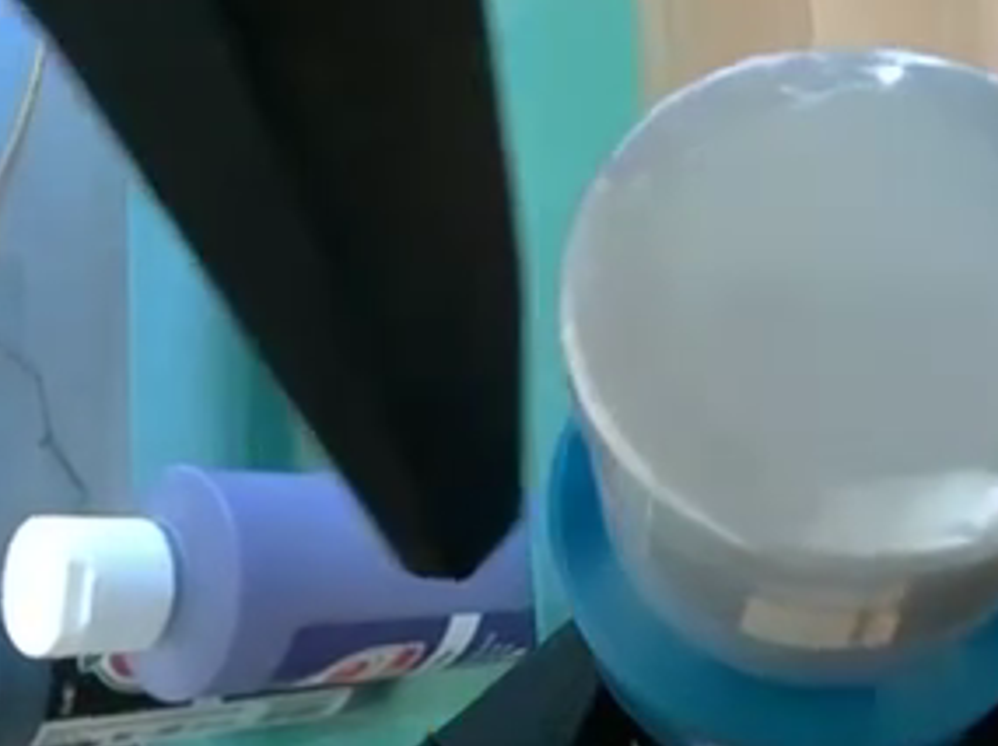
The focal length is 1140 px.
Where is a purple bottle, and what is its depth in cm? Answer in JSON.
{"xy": [243, 586], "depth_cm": 22.6}
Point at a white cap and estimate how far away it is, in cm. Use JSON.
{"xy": [85, 590], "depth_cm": 21.4}
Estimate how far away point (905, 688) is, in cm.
6.2
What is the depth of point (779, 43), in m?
0.319
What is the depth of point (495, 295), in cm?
7.1
